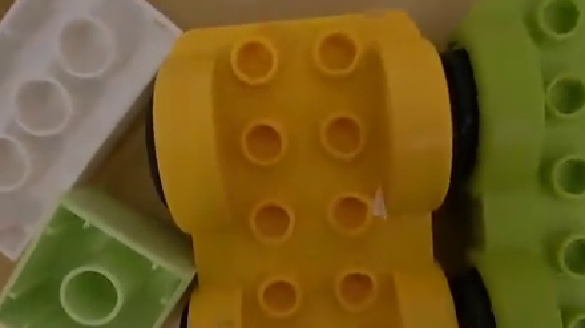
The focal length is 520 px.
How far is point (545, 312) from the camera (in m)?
0.103
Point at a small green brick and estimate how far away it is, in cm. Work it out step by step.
Position in the image: (89, 295)
Endpoints: (32, 246), (161, 321)
Apparent span = √((161 - 32)² + (321 - 246)²) = 149 px
Real span ≈ 3.2 cm
Depth = focal length · real span / apparent span = 520 · 3.2 / 149 = 11.2 cm
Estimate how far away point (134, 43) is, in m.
0.115
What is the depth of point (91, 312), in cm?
11.4
